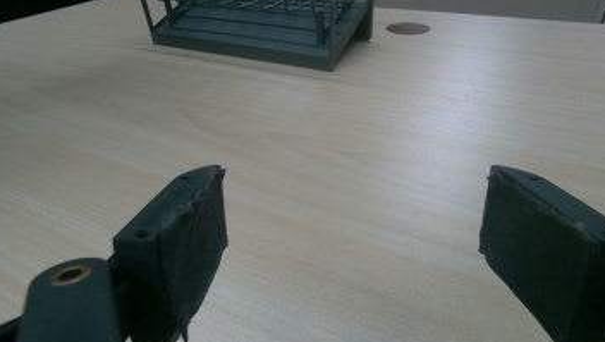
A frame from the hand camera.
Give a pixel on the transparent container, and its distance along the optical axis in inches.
No transparent container in view.

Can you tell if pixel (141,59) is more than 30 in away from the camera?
No.

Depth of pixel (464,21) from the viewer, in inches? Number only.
17.3

